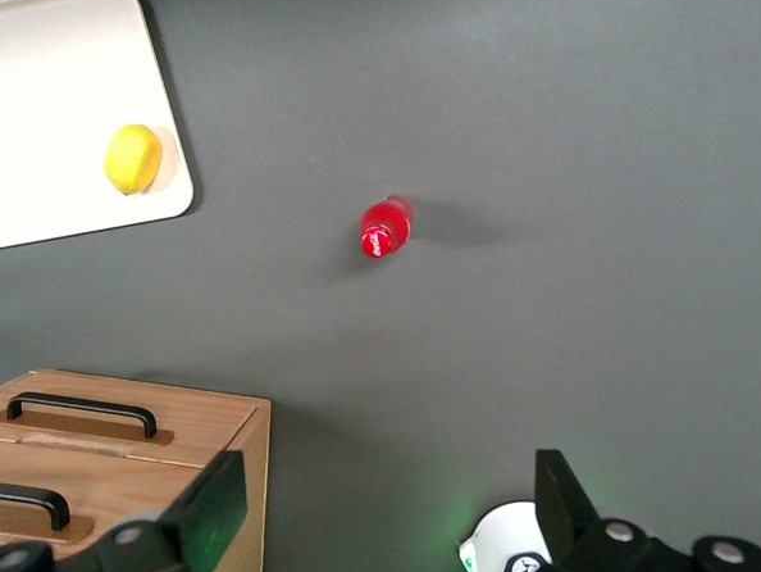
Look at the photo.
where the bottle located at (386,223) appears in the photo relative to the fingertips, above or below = above
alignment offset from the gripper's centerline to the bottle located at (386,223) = left 20mm, up 74mm
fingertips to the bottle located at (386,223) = 333mm
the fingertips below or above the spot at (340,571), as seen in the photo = above
